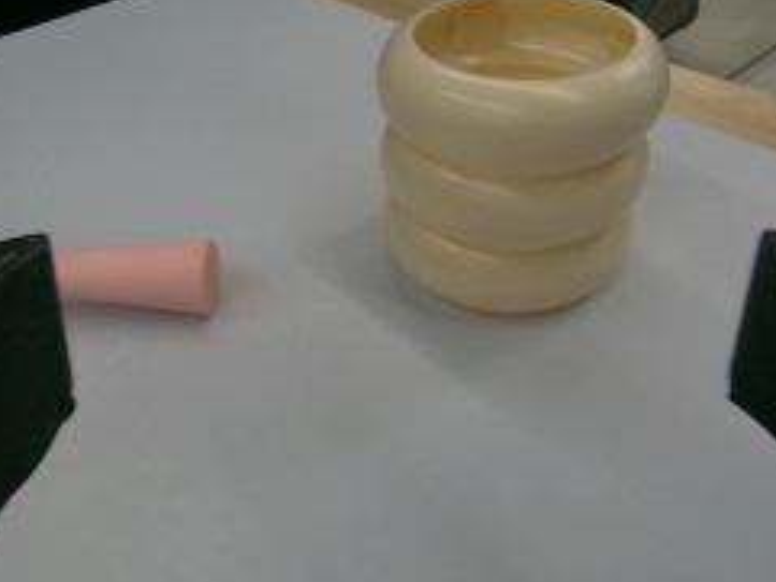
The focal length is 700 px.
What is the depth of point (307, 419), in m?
0.25
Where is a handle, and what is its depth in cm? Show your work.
Pixel: (159, 278)
Endpoints: (136, 245), (136, 303)
Apparent size = 303 - 245 = 58 px
True size ≈ 2.3 cm
Distance from the camera = focal length · true size / apparent size = 700 · 2.3 / 58 = 27.8 cm
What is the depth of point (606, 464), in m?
0.23
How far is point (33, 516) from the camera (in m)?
0.23
